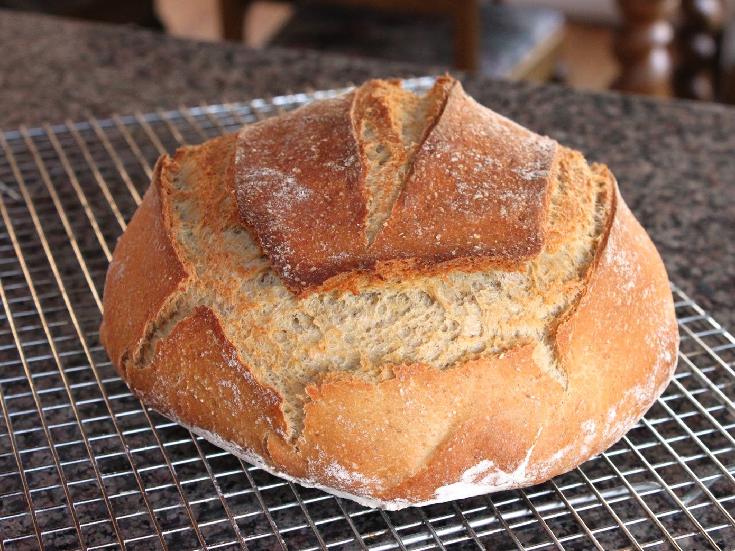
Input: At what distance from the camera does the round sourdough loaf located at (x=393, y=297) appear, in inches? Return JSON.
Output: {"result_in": 21.2}
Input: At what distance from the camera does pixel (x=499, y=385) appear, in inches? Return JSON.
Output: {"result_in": 20.5}
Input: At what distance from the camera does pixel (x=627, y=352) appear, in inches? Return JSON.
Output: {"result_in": 21.6}
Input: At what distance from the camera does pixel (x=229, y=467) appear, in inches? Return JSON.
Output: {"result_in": 22.0}
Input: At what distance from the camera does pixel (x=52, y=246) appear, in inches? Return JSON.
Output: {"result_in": 27.5}
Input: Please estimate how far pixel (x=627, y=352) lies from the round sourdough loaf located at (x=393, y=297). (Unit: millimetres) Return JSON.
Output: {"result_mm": 99}
